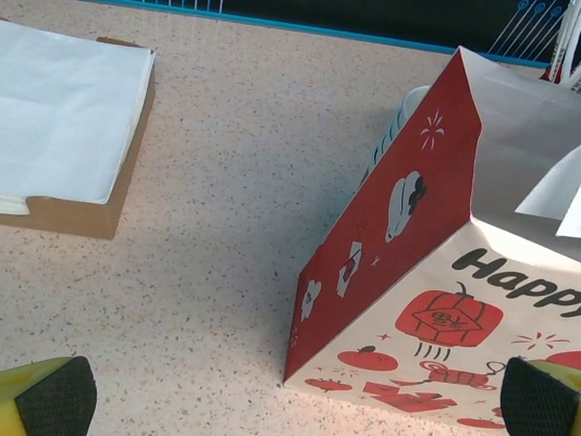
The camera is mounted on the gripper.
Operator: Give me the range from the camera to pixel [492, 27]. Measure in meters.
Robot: 0.751 m.
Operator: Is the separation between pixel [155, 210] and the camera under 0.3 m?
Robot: No.
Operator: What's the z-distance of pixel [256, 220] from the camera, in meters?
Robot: 0.444 m.
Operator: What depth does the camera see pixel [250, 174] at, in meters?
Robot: 0.475 m.
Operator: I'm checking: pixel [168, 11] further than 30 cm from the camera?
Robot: Yes.
